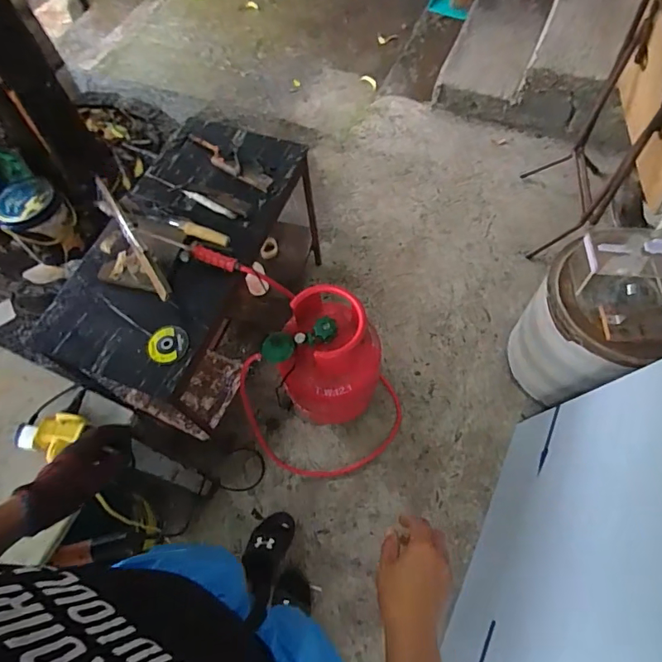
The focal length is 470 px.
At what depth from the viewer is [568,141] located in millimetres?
2077

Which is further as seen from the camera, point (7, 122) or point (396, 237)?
point (396, 237)

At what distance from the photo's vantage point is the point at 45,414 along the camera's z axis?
86.2cm

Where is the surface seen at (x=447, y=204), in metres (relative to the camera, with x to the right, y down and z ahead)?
(0.495, -0.537, 2.007)

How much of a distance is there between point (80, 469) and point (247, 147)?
3.504ft

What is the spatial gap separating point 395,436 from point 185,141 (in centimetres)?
113.3

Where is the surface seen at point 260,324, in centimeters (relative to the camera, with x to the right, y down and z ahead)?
(-26.5, -2.3, 176.7)

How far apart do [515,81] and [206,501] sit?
204.4 cm

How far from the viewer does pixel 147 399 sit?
1533 mm

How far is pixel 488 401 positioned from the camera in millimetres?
1616

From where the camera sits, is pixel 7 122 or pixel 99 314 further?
pixel 7 122

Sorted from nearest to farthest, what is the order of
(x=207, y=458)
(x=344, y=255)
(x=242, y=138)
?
(x=242, y=138), (x=207, y=458), (x=344, y=255)

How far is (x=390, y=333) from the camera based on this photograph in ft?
5.687

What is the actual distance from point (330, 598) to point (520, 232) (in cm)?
152.8

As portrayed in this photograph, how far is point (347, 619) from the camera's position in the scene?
4.558 feet

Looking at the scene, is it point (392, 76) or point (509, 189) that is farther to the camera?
point (392, 76)

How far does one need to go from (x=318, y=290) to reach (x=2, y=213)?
1.240 meters

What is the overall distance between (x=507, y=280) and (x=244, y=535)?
1.301 metres

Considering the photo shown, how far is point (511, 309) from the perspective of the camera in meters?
1.734

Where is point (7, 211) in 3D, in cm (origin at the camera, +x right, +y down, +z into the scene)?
(-112.4, -41.5, 163.7)

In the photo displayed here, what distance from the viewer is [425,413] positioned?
1602 mm

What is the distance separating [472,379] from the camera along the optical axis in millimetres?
1651

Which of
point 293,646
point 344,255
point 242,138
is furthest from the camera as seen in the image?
point 344,255
